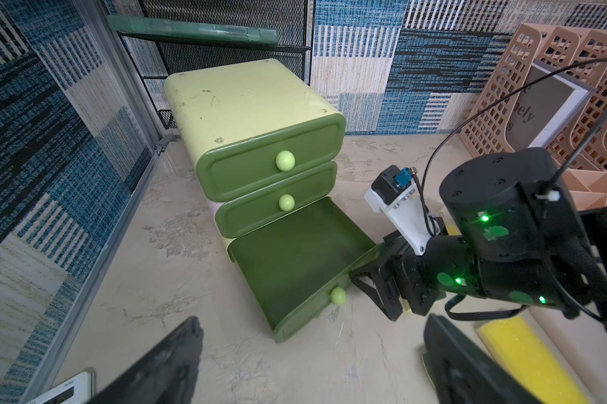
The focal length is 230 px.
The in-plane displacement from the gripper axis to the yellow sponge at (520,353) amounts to 28.2 cm to the right and 23.4 cm down.
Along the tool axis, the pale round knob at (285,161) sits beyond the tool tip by 20.6 cm.
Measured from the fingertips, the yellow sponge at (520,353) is 38.8 cm away.
